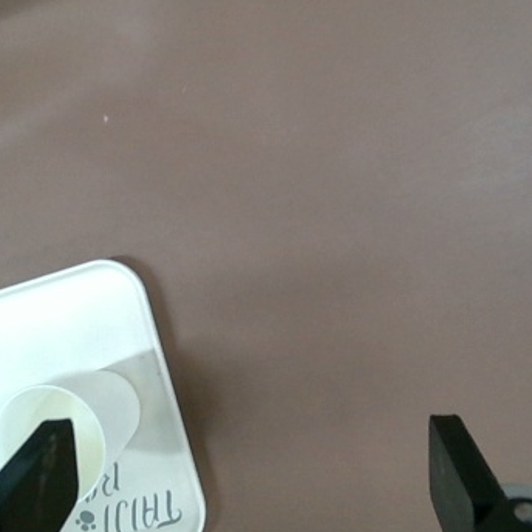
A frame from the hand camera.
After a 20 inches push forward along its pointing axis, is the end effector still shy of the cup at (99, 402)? no
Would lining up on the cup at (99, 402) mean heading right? no
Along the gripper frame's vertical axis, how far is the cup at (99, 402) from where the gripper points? down: 3.6 inches
